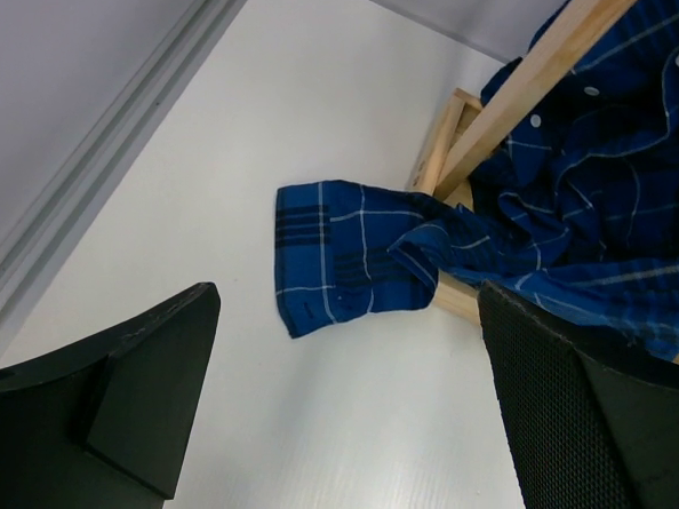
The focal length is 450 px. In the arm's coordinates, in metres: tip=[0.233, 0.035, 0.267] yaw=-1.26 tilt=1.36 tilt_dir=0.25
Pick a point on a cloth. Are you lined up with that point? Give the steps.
Cloth: at (584, 222)
Where the gripper would land if lowered vertically: (266, 394)
Offset right in the image ≈ 0.291 m
Offset up in the image ≈ 0.162 m
Image right, in the arm's axes = (cos(yaw), sin(yaw)) = (cos(-1.26), sin(-1.26)) = (0.306, -0.952)
Image up, in the arm's axes = (-sin(yaw), cos(yaw)) = (0.952, 0.306)
Move = offset right × image right + offset up × image up = 0.291 × (0.306, -0.952) + 0.162 × (0.952, 0.306) = (0.243, -0.227) m
Target = tip + move = (0.233, 0.035) + (0.243, -0.227) = (0.476, -0.192) m
Distance to move = √(0.243² + (-0.227)²) = 0.333 m
Lined up (within 0.02 m)? 0.333 ≥ 0.02, so no
